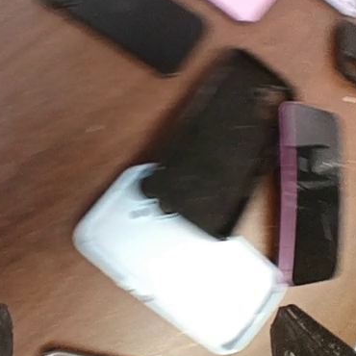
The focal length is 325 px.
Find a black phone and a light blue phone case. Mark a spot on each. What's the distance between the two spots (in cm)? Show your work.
Black phone: at (222, 145), depth: about 24.5 cm
Light blue phone case: at (179, 270), depth: about 22.3 cm
Gap across the image: about 9.7 cm
Depth gap = 24.5 - 22.3 = 2.2 cm
Straight-line distance = sqrt(gap across the image^2 + depth gap^2) = sqrt(9.7^2 + 2.2^2) = 9.9 cm
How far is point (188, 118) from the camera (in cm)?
24.3
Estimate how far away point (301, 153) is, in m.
0.235
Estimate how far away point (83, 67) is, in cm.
24.8
